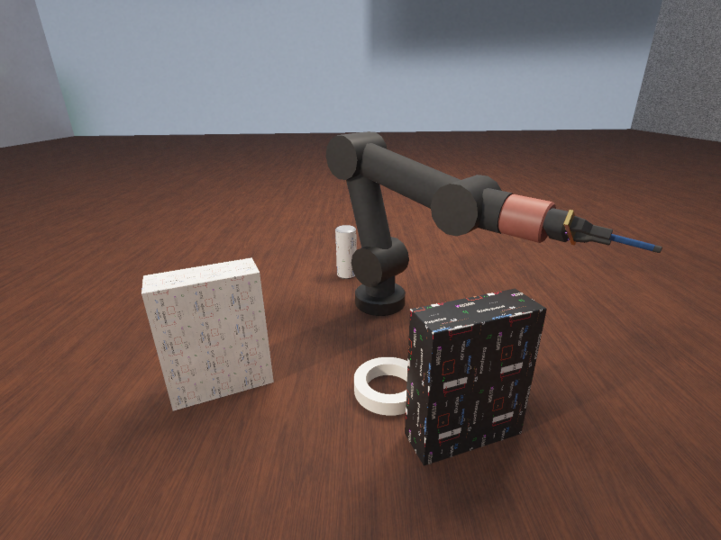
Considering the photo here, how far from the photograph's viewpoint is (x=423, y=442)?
51.7 centimetres

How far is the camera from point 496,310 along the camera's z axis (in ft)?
1.59

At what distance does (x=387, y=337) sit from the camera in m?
0.80

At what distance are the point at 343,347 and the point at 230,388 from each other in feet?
0.73

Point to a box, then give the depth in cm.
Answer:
(209,330), 60.0 cm

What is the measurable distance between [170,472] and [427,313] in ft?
1.30

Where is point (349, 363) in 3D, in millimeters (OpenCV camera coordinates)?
(-21, 170, 730)

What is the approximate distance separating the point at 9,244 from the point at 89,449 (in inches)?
45.61

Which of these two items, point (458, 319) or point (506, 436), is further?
point (506, 436)

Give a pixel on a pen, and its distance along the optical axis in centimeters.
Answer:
(635, 243), 54.5 centimeters

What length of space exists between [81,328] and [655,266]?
1.44 m

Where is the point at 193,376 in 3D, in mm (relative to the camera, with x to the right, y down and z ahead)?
(-258, 165, 617)

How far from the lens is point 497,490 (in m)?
0.50

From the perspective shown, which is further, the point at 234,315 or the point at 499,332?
the point at 234,315

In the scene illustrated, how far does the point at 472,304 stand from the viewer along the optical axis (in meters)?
0.50

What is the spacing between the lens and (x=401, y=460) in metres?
0.54

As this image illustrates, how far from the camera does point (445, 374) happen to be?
0.47 meters

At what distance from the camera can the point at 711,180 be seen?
209.8cm

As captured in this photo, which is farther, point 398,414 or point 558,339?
point 558,339
